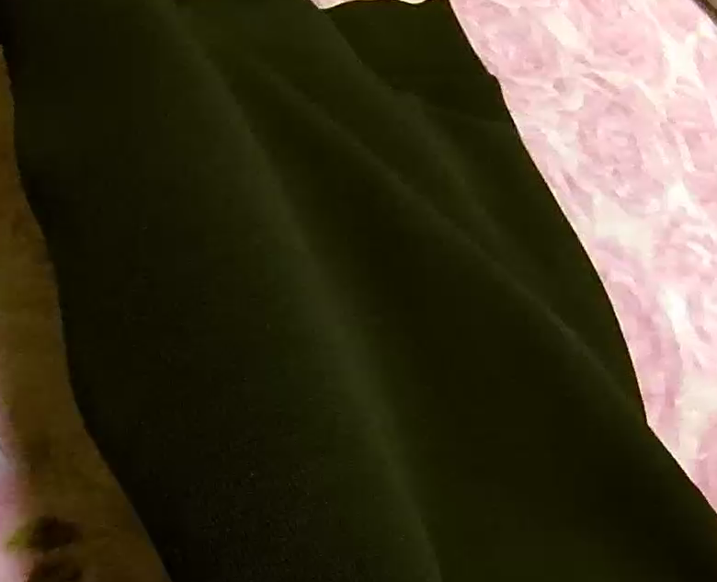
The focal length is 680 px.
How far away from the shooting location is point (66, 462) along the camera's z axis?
0.19m

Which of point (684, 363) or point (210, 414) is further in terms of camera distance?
point (684, 363)

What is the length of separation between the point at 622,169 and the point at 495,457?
0.974 ft

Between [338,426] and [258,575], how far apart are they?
0.077 feet

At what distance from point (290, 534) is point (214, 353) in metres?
0.03

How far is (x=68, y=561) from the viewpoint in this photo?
17.7 cm

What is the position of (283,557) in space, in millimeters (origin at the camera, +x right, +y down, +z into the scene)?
(-10, 35, 84)

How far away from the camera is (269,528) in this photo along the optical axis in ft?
0.28

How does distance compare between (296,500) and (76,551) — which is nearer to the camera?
(296,500)

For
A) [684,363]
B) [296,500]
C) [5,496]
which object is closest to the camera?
[296,500]

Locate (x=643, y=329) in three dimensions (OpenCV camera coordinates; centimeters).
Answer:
(16.7, 1.7, 36.9)

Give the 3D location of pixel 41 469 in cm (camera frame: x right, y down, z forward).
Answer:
(-9.8, 5.2, 18.5)

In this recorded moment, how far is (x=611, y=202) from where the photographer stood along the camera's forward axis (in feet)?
1.32

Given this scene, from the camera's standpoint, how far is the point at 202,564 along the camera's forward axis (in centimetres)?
8.5

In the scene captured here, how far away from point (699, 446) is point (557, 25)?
0.31 m

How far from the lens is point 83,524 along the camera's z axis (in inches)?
7.23

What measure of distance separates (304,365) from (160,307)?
2.3 centimetres

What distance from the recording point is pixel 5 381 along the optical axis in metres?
0.19

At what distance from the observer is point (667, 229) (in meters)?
0.42

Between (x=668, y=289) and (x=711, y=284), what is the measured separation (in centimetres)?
5.8

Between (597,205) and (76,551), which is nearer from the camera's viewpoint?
(76,551)

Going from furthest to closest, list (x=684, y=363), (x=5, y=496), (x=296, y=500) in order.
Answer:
(x=684, y=363)
(x=5, y=496)
(x=296, y=500)

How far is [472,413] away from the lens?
0.20 m
